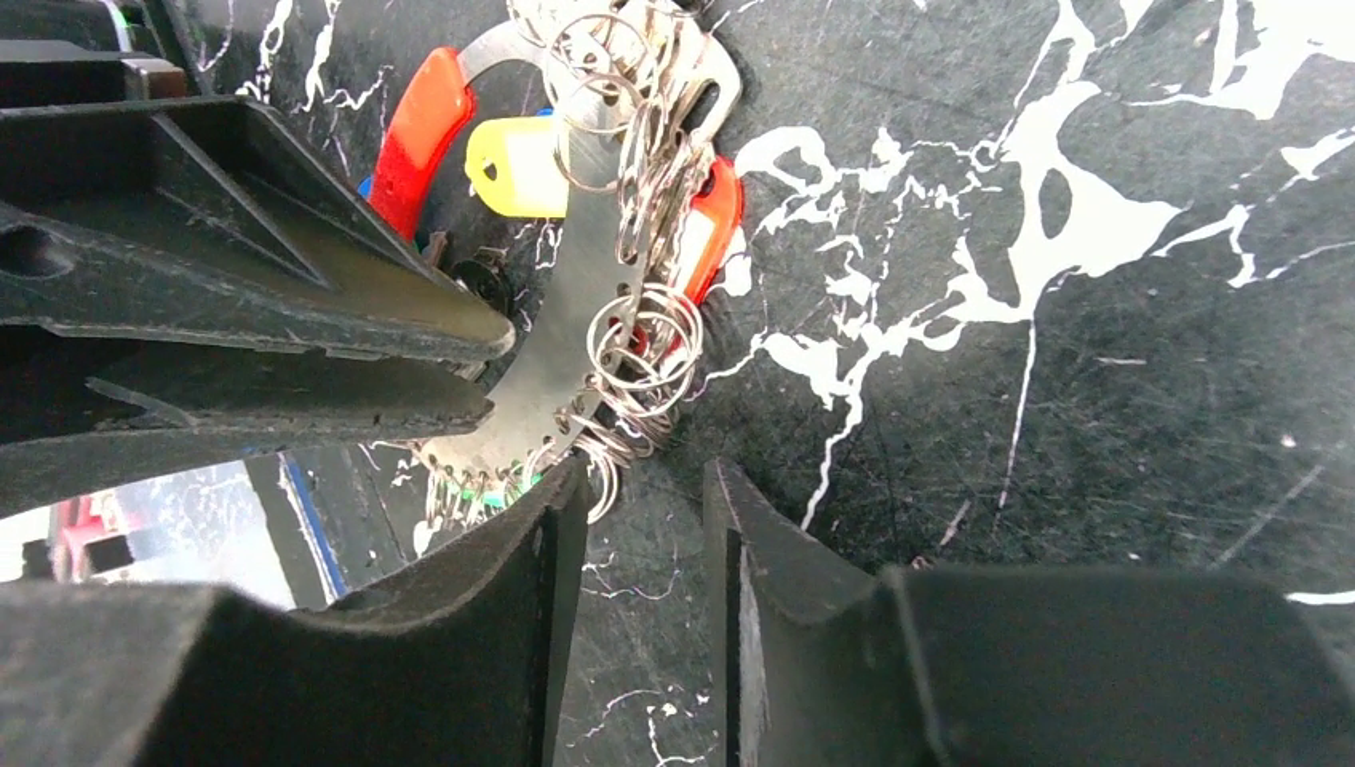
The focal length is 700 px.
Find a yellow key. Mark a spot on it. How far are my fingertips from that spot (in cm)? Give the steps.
Where the fingertips would meet: pixel (642, 473), depth ≈ 14.9 cm
Yellow key: pixel (520, 184), depth ≈ 15.8 cm
Forward = object depth - fingertip depth = 15.8 - 14.9 = 0.9 cm
Right of the fingertips ≈ -2.8 cm
Down from the fingertips ≈ -6.5 cm
Straight-line distance = √(forward² + right² + down²) = √(0.9² + (-2.8)² + (-6.5)²) = 7.1 cm
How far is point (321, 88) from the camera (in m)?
0.24
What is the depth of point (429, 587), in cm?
7.8
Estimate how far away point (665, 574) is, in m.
0.17
